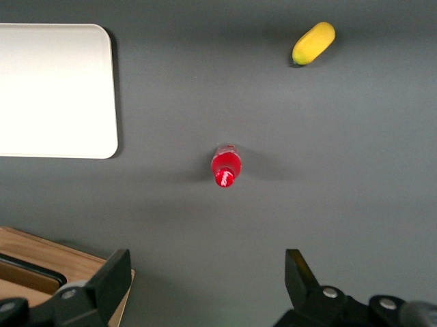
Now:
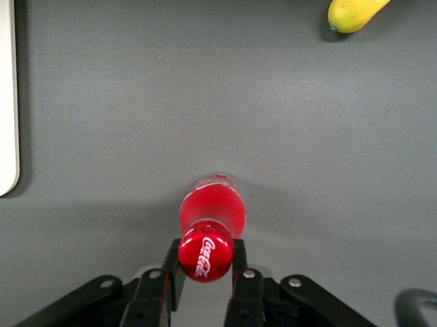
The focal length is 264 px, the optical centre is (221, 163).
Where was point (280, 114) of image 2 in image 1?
[265, 110]
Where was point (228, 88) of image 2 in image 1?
[235, 95]
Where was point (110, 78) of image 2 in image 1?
[167, 89]
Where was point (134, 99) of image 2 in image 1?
[181, 101]
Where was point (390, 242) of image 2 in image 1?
[326, 182]
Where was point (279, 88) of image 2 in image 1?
[264, 95]
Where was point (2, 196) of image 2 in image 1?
[107, 157]
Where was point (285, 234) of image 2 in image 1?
[267, 177]
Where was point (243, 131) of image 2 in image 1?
[243, 120]
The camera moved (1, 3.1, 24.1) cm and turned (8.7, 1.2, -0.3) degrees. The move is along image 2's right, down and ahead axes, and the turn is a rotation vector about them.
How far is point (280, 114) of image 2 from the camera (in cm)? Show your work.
In image 1: (265, 110)
Lens distortion: small
With the camera's turn undone = (265, 110) rotated by (-8.7, -1.2, 0.3) degrees = (259, 151)
Disparity in y = 151 - 114 = 37 px
Pixels from centre = 151 - 163 = -12 px
Depth = (focal length * move down - pixels from centre * move ahead) / disparity = (264 * 3.1 - (-12) * 24.1) / 37 = (818.4 - (-289.2)) / 37 = 1107.6 / 37 = 29.9 cm
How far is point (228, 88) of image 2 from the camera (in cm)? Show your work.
In image 1: (235, 95)
Lens distortion: small
With the camera's turn undone = (235, 95) rotated by (-8.7, -1.2, 0.3) degrees = (229, 137)
Disparity in y = 137 - 88 = 49 px
Pixels from centre = 137 - 163 = -26 px
Depth = (focal length * move down - pixels from centre * move ahead) / disparity = (264 * 3.1 - (-26) * 24.1) / 49 = (818.4 - (-626.6)) / 49 = 1445 / 49 = 29.5 cm
